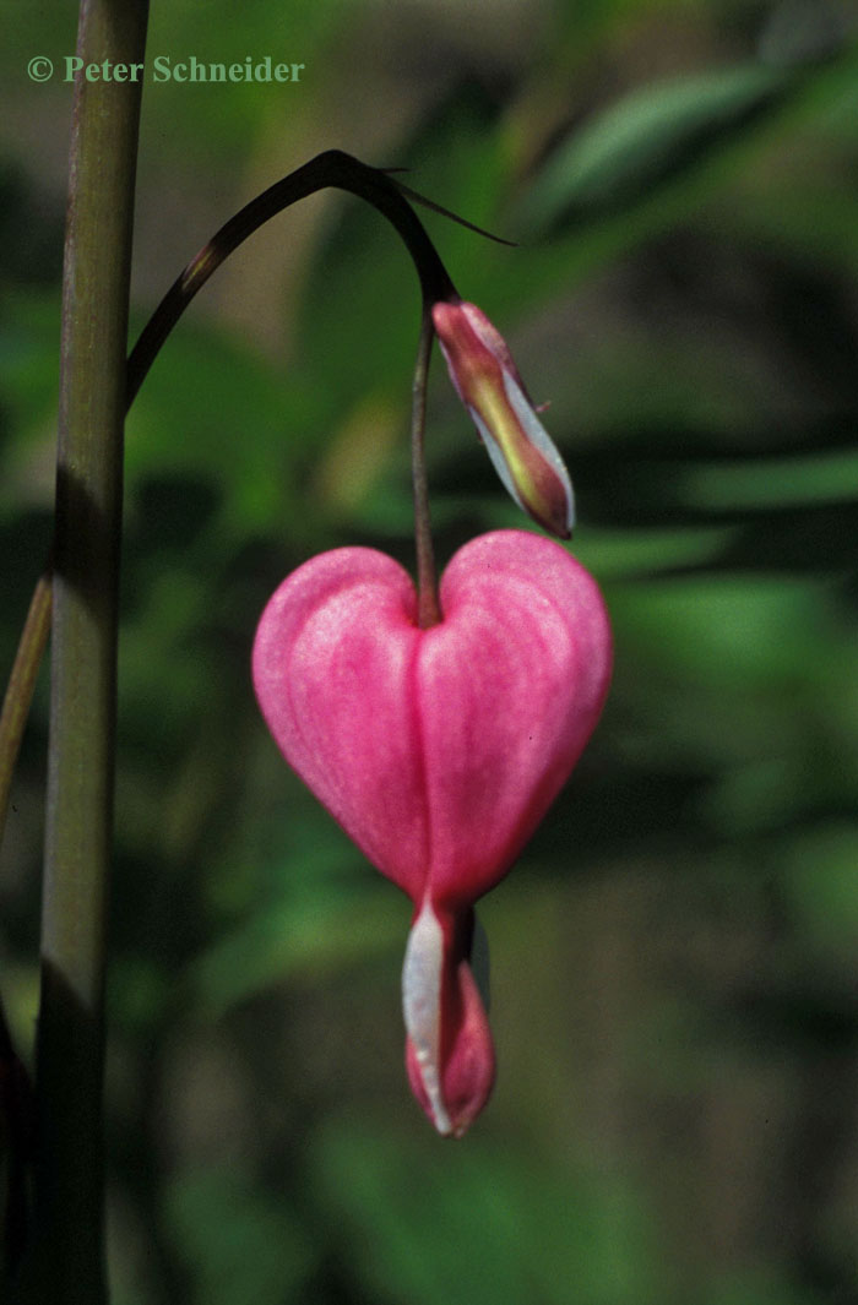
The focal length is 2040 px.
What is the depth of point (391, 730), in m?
0.10
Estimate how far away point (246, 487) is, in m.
0.17
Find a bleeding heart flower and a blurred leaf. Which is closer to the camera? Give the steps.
Bleeding heart flower: at (436, 749), depth: about 9.4 cm
Blurred leaf: at (650, 140), depth: about 14.1 cm
Depths: 9.4 < 14.1
Answer: bleeding heart flower
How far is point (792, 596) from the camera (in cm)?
15.6
